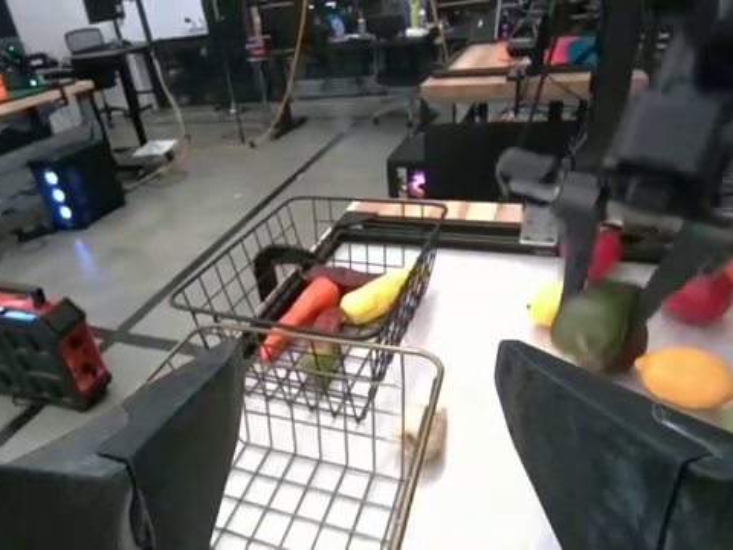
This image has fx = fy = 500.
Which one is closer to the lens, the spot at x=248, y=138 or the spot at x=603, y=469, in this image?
The spot at x=603, y=469
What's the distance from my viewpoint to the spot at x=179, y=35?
4.92 m
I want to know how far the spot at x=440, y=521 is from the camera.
0.39 m
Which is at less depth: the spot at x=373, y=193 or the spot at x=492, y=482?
The spot at x=492, y=482
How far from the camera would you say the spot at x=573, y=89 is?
1.78 m
